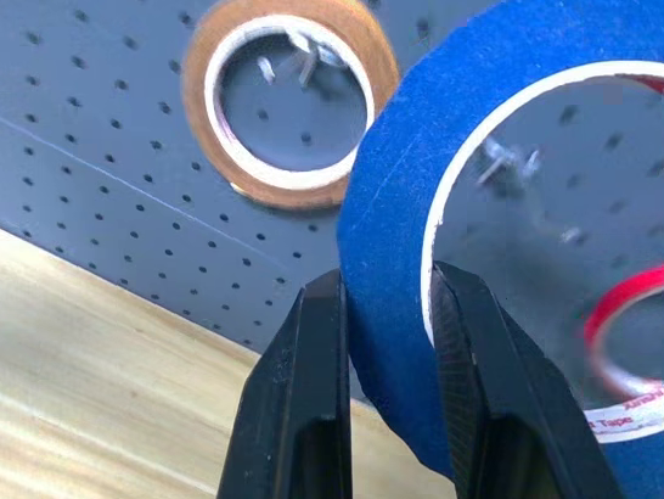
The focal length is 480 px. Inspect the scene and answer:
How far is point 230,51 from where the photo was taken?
20.3 centimetres

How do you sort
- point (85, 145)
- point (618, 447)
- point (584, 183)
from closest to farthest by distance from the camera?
1. point (618, 447)
2. point (584, 183)
3. point (85, 145)

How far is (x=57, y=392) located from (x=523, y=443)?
296 millimetres

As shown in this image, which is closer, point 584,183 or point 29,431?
point 584,183

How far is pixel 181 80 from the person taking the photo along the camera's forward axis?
0.222 m

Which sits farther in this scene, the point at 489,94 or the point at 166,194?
the point at 166,194

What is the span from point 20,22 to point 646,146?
28.7 centimetres

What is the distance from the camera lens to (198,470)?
0.958ft

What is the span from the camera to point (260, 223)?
0.268 meters

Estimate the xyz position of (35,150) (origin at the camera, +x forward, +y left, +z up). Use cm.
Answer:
(27.0, 16.7, 5.6)

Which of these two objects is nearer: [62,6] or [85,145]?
[62,6]

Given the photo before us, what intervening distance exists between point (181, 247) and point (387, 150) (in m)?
0.228

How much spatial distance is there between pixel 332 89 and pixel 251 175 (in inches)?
2.44

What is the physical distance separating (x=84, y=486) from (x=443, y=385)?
260 millimetres

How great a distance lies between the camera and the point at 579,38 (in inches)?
3.39

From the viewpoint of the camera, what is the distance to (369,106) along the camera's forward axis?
203 mm

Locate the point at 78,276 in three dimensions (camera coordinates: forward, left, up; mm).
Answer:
(325, 171, -18)

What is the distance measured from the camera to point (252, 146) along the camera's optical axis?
0.776ft

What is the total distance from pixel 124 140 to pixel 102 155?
19 mm

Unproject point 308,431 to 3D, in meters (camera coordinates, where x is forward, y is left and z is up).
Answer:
(0.062, 0.003, -0.023)

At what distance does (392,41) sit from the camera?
0.191 metres

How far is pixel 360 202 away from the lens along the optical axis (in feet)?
0.300

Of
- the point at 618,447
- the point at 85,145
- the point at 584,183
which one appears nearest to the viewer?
the point at 618,447
